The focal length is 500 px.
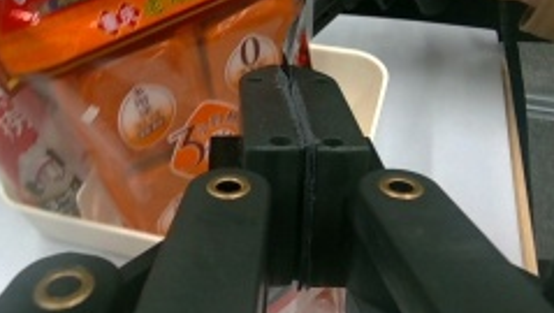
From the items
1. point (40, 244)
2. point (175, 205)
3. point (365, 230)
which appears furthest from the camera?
point (40, 244)

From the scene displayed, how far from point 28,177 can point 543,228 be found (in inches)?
45.20

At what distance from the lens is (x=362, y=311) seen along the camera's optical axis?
0.282 ft

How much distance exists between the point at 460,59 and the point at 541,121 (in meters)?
1.050

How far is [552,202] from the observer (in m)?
1.200

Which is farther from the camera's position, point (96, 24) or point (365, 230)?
point (96, 24)

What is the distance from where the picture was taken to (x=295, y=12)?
286 mm

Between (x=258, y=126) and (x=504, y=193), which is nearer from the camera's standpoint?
(x=258, y=126)

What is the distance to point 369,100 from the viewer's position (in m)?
0.332

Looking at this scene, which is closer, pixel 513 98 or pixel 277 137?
pixel 277 137

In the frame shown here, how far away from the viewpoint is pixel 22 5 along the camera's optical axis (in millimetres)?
204

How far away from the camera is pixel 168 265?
6.3 cm

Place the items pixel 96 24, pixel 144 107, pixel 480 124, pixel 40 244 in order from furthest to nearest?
pixel 480 124, pixel 40 244, pixel 144 107, pixel 96 24

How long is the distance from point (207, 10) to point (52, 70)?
8.2 centimetres

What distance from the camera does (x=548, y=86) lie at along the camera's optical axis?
57.31 inches

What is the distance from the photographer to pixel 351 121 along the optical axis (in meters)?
0.100

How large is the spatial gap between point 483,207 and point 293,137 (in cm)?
30.6

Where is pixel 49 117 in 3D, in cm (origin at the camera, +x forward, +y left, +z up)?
(29.8, 13.9, 2.4)

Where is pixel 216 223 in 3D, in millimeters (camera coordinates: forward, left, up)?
(72, 9, -9)

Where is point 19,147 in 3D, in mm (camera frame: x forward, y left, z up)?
(287, 152, 5)

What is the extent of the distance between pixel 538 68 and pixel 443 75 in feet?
4.056

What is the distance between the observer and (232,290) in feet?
0.196
